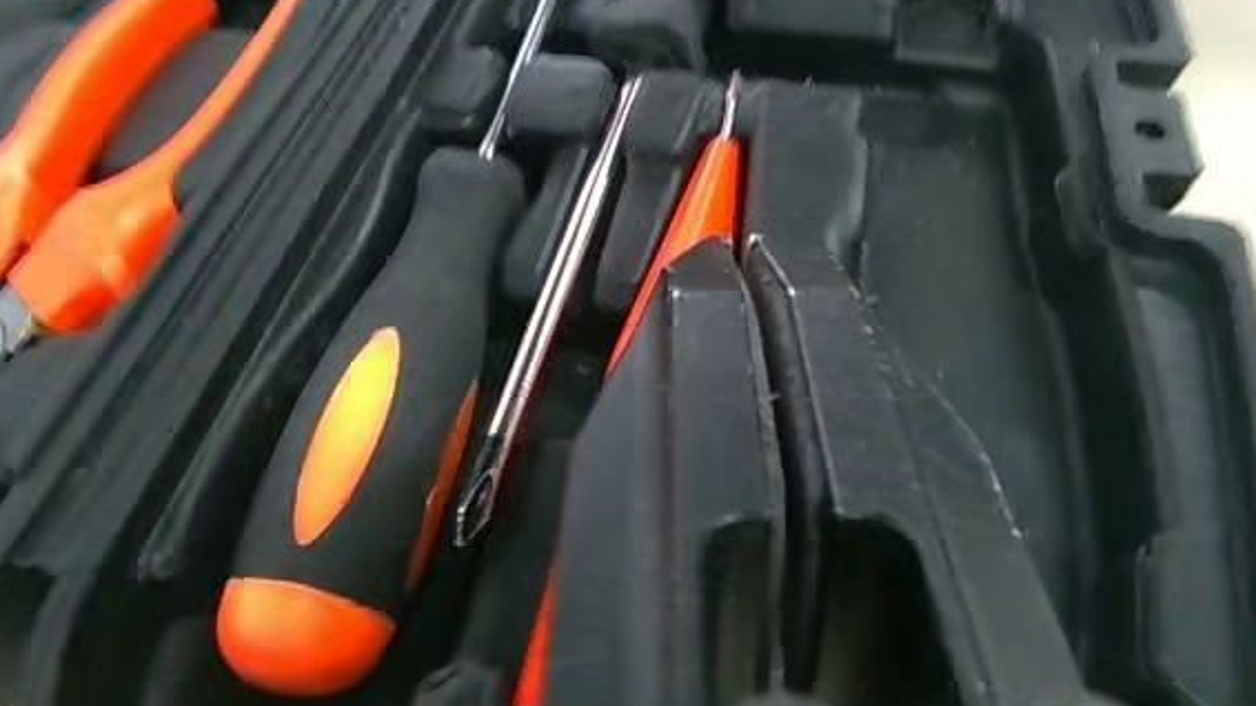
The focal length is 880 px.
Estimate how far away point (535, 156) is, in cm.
15.8
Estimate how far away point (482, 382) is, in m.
0.134
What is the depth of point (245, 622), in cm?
10.4
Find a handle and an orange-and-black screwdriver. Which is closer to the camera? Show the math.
Handle: pixel (351, 496), depth ≈ 11.1 cm
Orange-and-black screwdriver: pixel (706, 214), depth ≈ 14.0 cm
Depths: 11.1 < 14.0
Answer: handle
